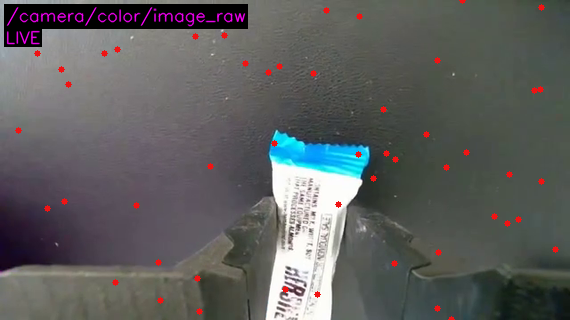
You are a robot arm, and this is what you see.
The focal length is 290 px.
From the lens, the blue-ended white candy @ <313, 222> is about 98 mm away.
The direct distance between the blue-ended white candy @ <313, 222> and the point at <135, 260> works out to 79 mm.
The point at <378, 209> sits 103 mm from the camera.
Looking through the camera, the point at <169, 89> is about 98 mm away.
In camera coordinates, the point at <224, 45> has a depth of 92 mm.
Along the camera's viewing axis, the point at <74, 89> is 102 mm out.
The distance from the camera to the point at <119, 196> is 112 mm.
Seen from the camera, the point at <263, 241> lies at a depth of 74 mm.
